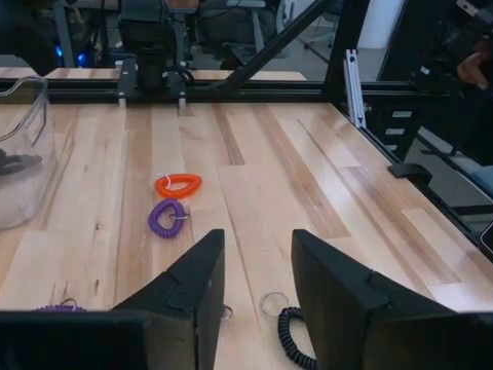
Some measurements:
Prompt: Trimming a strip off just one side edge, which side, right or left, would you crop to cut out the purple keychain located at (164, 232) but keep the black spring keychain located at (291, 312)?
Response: left

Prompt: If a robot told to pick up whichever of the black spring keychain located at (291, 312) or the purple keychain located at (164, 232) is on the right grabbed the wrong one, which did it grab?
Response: the purple keychain

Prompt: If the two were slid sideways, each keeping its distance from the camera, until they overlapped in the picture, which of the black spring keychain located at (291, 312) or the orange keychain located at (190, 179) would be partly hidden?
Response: the orange keychain

